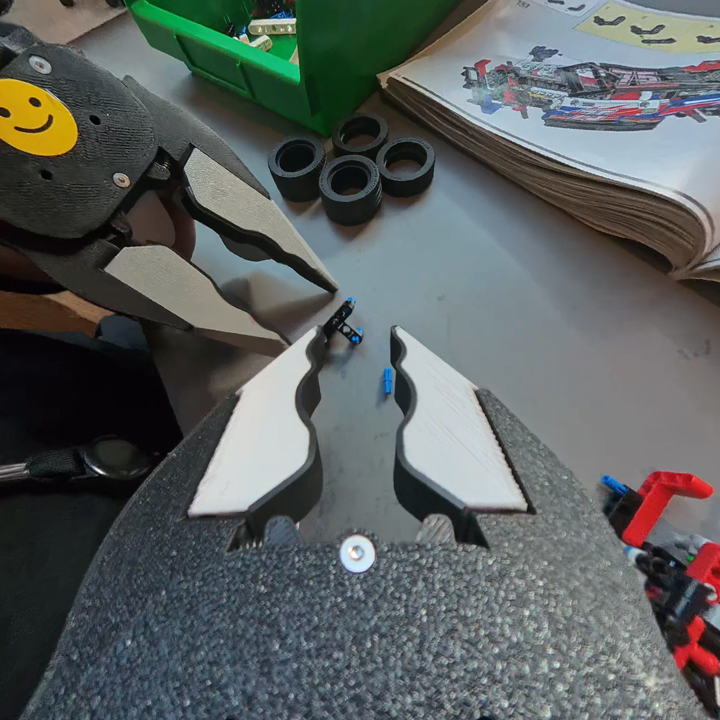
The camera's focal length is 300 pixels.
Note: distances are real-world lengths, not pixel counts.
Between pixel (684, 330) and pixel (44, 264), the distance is 0.31 m.
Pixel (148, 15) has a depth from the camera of 0.24 m.
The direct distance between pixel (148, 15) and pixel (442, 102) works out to 0.25 m.
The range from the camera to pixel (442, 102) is 0.21 m.
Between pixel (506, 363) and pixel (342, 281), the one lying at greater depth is pixel (342, 281).
